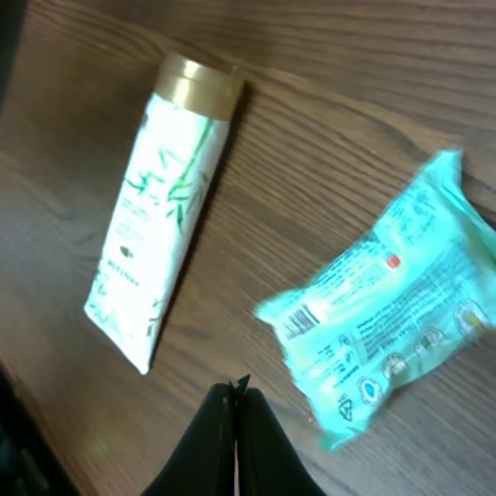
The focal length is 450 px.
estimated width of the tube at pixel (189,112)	5 centimetres
